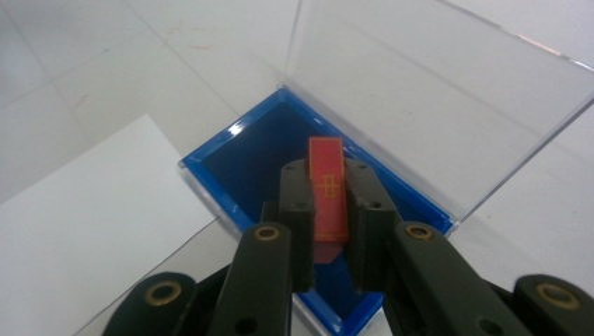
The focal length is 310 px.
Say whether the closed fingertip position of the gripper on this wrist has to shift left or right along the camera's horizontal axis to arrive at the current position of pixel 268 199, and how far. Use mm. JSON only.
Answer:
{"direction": "left", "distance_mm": 24}

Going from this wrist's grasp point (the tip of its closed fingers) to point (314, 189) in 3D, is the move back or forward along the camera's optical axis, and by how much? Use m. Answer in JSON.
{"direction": "back", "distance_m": 0.021}

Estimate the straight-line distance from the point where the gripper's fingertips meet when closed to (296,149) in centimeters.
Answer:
7.3

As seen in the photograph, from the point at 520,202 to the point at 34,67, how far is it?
376mm

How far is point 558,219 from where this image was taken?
168mm

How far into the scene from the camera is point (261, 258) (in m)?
0.063

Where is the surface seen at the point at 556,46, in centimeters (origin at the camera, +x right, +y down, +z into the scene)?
(20.5, -9.5, 23.8)

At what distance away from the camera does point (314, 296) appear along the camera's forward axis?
14.2 cm

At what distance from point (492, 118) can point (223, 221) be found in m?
0.186

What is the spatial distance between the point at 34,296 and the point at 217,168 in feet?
0.397

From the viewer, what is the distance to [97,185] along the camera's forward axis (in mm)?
197

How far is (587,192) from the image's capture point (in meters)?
0.174

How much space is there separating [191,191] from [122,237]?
47mm

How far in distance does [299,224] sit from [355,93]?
16.2 centimetres

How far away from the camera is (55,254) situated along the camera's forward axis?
0.177 m

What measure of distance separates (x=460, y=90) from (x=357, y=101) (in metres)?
0.072

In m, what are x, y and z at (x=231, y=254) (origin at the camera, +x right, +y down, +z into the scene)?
(-0.036, 0.048, 0.169)

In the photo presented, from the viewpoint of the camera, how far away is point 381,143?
19.7 cm

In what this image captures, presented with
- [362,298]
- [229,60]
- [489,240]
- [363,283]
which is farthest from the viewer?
[229,60]

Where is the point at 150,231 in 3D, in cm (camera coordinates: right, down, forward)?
(-8.6, 3.8, 17.9)

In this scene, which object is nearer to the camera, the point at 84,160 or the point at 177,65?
the point at 84,160

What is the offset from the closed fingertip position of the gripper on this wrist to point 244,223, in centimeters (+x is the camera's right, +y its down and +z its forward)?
(-3.6, 2.3, 4.8)

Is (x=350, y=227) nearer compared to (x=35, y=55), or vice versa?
(x=350, y=227)

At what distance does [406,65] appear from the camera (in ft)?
0.749

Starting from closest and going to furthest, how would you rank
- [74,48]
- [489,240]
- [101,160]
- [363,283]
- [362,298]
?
[363,283]
[362,298]
[489,240]
[101,160]
[74,48]

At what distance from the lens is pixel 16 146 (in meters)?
0.218

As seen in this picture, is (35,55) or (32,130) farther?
(35,55)
